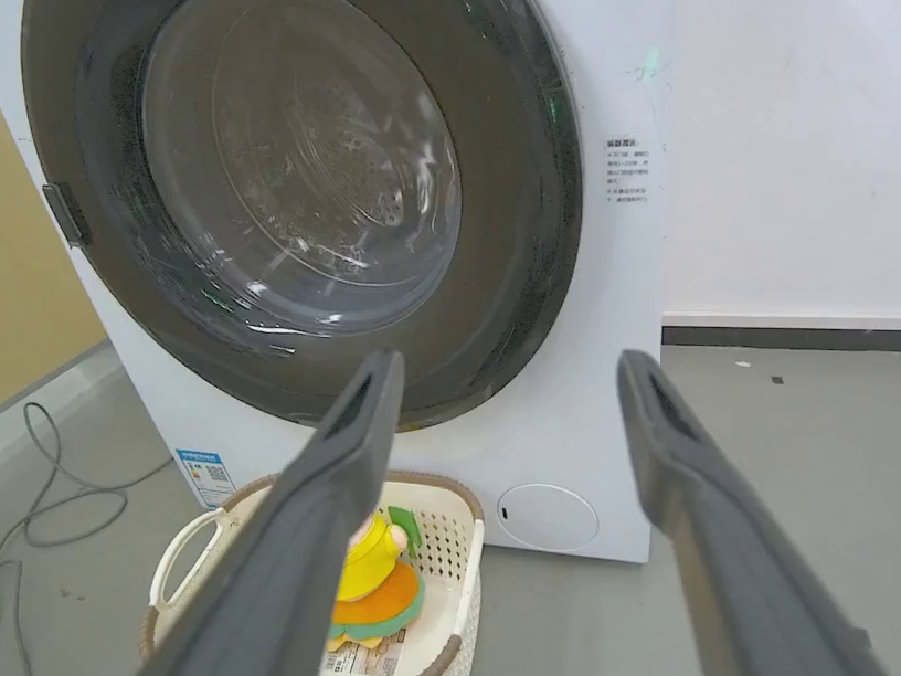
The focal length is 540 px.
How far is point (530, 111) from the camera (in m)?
0.356
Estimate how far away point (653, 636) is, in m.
0.575
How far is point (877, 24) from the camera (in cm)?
71.9
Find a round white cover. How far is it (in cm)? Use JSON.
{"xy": [548, 518], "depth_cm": 61.0}
